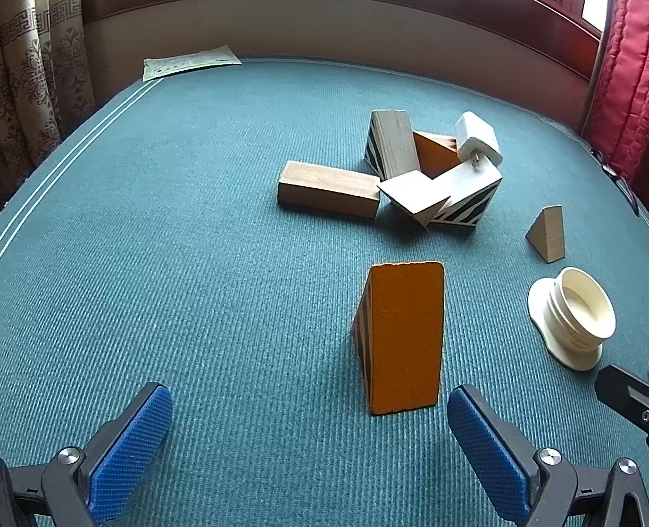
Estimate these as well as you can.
Straight-line distance, the surface at (217,474) to the surface at (275,104): 12.5 inches.
Straight-line distance, the surface at (476,346) to the surface at (347,413): 2.8 inches.
Straight-line distance, the surface at (144,393) to the surface at (213,395): 1.1 inches.
